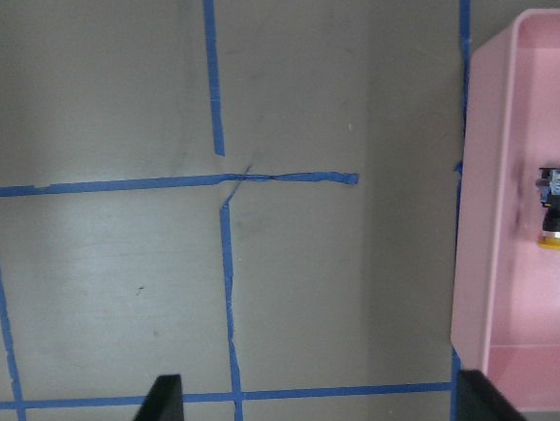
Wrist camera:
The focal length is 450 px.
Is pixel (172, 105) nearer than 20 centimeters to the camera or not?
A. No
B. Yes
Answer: A
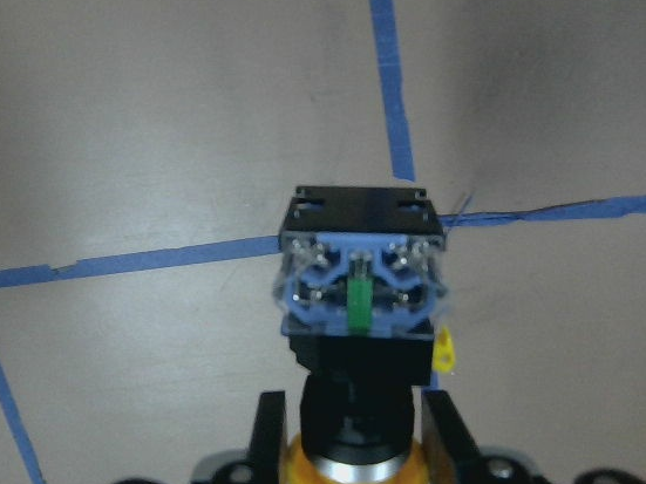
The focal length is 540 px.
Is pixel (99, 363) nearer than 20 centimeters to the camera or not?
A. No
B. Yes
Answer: A
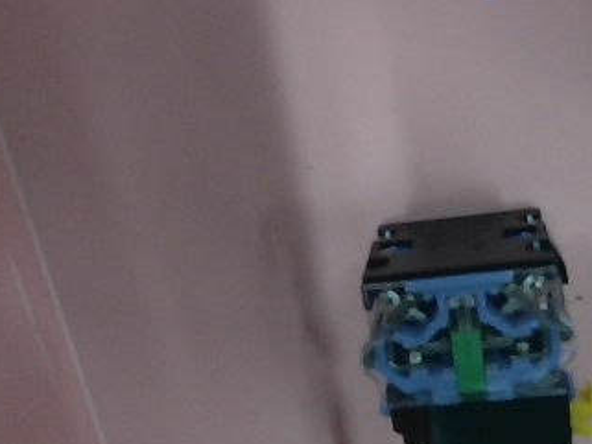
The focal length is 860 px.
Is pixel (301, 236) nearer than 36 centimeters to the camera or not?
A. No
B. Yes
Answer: B
